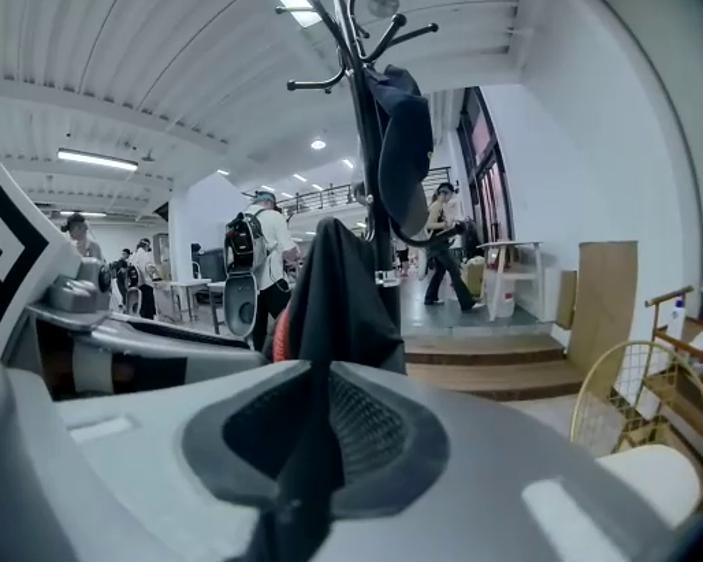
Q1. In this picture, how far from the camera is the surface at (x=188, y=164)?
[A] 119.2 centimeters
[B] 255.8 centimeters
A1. B

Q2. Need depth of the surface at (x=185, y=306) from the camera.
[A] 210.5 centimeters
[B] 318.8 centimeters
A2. B

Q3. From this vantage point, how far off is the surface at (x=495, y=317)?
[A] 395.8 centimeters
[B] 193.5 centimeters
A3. B

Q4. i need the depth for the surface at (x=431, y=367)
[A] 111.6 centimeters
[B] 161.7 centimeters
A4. B

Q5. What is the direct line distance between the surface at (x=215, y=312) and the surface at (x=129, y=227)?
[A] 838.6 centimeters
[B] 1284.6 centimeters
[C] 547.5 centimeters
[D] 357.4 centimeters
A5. D

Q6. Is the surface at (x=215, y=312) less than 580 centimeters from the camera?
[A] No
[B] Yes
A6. B

